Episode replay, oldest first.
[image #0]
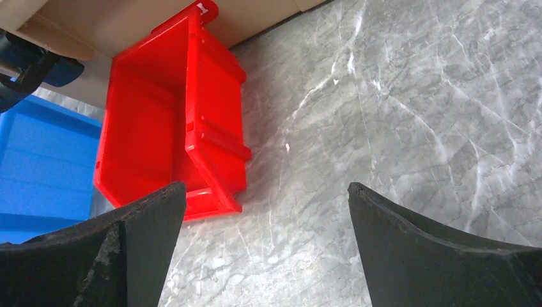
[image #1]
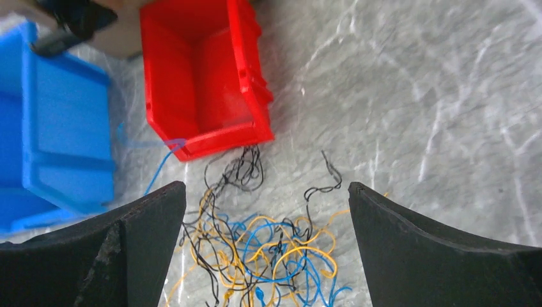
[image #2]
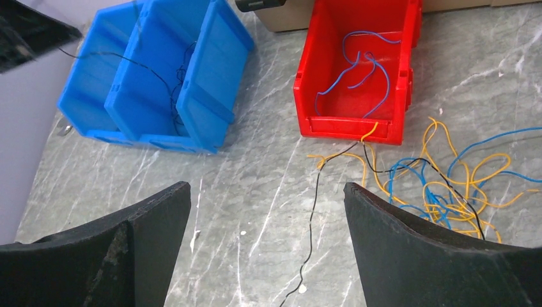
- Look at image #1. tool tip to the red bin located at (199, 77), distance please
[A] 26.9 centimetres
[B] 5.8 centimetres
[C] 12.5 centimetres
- A
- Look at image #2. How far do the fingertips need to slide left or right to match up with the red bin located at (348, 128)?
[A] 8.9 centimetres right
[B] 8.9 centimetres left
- A
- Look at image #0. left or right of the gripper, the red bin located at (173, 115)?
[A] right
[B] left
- B
